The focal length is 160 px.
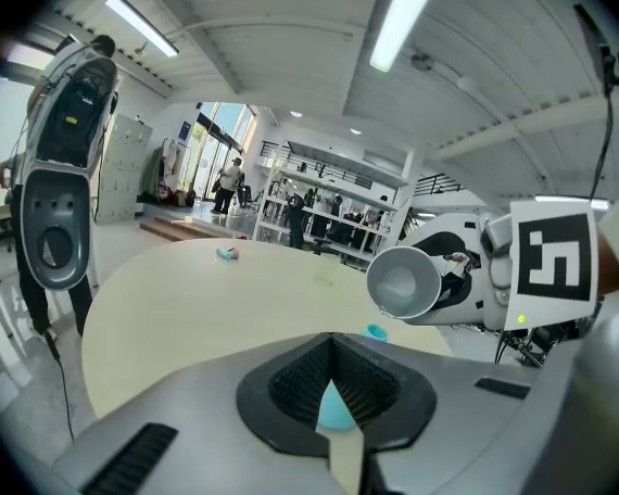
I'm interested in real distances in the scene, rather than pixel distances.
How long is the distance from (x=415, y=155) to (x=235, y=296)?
10.747ft

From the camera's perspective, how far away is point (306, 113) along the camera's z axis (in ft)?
7.853

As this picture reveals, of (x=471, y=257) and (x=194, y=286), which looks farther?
(x=194, y=286)

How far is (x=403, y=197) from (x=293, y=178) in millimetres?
1857

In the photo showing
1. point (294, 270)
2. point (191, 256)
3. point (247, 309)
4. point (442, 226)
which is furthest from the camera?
point (294, 270)

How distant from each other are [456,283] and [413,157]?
316.2cm

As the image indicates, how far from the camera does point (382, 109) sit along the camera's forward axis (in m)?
1.948

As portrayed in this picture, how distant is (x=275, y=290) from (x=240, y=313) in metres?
0.143

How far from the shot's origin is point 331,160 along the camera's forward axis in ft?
7.706

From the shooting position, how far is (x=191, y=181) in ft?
14.804

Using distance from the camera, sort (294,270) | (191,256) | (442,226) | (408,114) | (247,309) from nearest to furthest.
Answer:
(442,226), (247,309), (191,256), (294,270), (408,114)

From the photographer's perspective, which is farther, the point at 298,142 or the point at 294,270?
the point at 298,142

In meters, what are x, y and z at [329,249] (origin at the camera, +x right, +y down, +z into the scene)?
(0.275, 0.021, 2.235)

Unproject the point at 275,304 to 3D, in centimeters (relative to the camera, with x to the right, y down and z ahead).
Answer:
(-8.6, 13.9, 38.8)

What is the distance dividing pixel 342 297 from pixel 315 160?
8.749 feet

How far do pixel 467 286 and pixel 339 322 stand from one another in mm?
317

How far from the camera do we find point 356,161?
2040 mm

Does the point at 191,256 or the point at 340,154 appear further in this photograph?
the point at 340,154

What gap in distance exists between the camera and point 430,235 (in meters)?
0.151

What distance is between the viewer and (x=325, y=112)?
232.1cm

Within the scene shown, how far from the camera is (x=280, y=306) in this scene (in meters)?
0.386

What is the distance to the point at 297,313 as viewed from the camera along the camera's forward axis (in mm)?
379

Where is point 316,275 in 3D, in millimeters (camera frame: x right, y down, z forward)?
(26, 105, 611)
